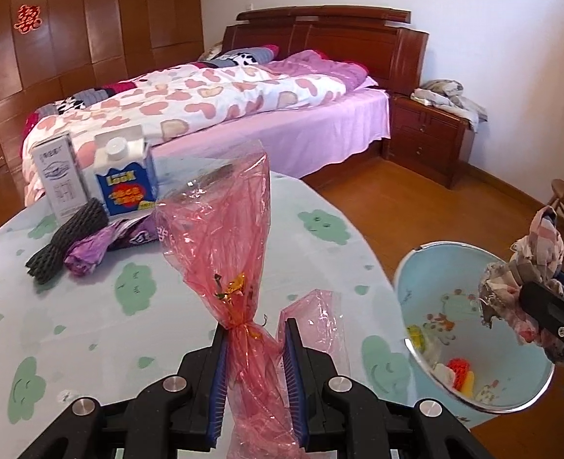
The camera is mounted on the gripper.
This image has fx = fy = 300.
<question>Which is nearer to us in this shot, the surface at 298,119 or the surface at 133,256?
1) the surface at 298,119 2) the surface at 133,256</question>
<answer>2</answer>
<question>Which is nearer to us in this shot, the surface at 510,240 or the surface at 106,239?
1) the surface at 106,239 2) the surface at 510,240</question>
<answer>1</answer>
<question>Which is nearer to us in this shot, the surface at 164,215 or the surface at 306,143?
1) the surface at 164,215 2) the surface at 306,143</question>
<answer>1</answer>
<question>What's the distance from my viewpoint to the surface at 416,243?
1) 4.2 ft 2) 2.0 ft 3) 1.0 ft 4) 8.8 ft</question>
<answer>1</answer>
<question>Estimate the true distance between the surface at 306,143 and the surface at 510,240.
1) 2.1 ft 2) 4.0 ft</question>
<answer>2</answer>
<question>Estimate the distance that separates the surface at 106,239 and the surface at 298,119.
1) 1.4 ft 2) 0.9 ft 3) 3.7 ft 4) 2.3 ft</question>
<answer>3</answer>
